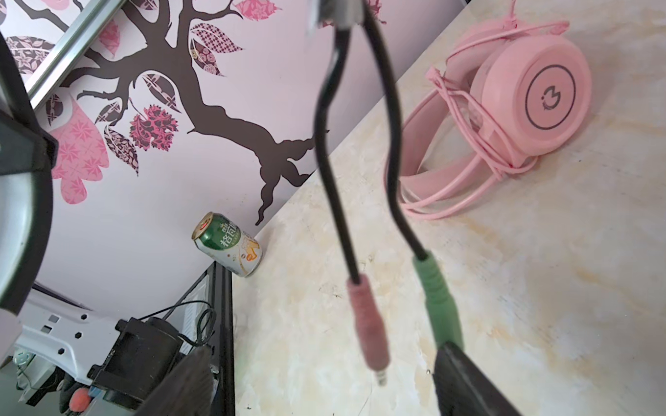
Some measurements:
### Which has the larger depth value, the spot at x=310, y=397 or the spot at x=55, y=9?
spot at x=55, y=9

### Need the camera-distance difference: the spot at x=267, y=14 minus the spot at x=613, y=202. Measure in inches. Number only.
13

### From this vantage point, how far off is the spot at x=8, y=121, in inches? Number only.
6

